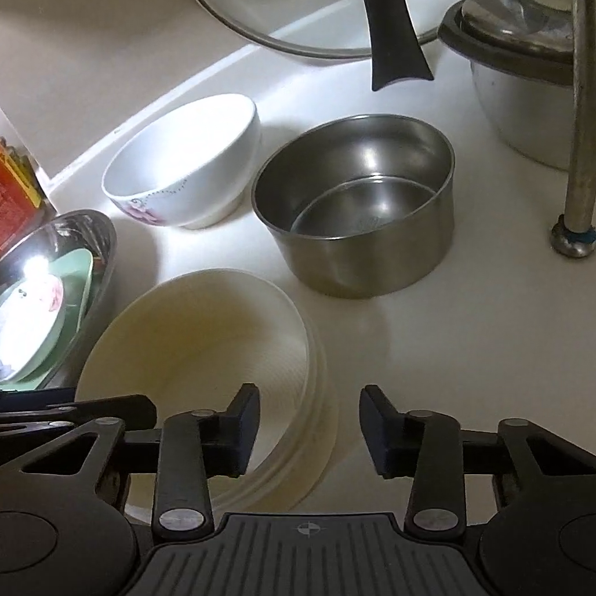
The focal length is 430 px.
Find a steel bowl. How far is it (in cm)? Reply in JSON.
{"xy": [355, 202], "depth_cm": 27.8}
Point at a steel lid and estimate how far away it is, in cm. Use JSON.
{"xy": [529, 19], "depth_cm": 19.8}
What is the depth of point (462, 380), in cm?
18.5
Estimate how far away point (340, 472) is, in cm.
17.4
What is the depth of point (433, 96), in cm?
34.4
